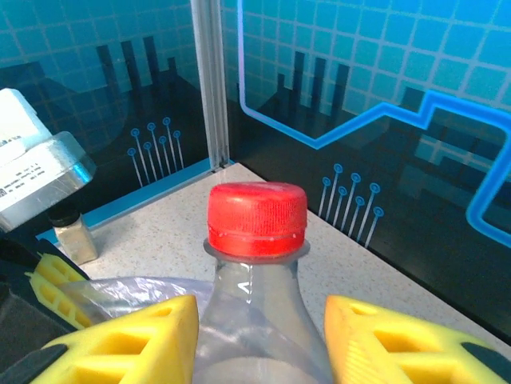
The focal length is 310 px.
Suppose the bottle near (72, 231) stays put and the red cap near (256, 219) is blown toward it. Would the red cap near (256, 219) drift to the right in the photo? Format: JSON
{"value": "no"}
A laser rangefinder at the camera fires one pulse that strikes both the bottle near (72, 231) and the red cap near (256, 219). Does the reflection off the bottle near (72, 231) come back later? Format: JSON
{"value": "yes"}
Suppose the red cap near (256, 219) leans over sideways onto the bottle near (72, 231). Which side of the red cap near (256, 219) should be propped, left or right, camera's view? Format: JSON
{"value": "left"}
